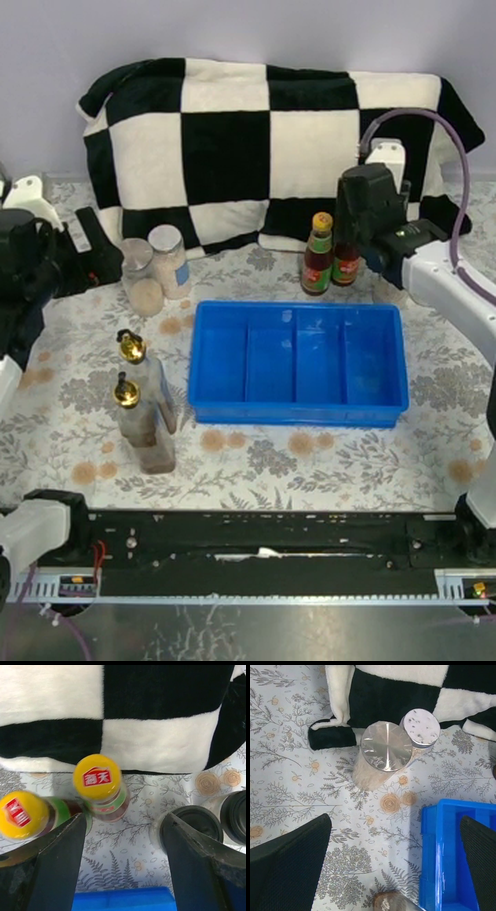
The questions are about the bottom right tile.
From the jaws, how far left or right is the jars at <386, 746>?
left: 1.4 cm
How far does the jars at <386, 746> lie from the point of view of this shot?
about 28.3 cm
